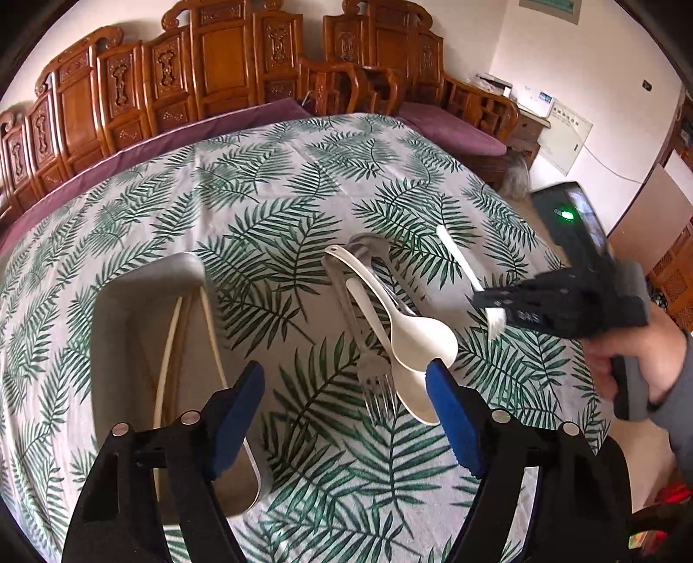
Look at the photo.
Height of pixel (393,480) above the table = 0 mm
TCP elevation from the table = 86 mm
